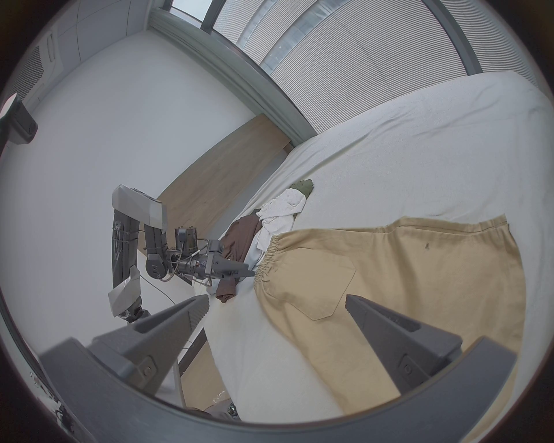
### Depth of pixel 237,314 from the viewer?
13.6 in

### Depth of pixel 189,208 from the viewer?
35.0 in

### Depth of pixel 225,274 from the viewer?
13.1 in

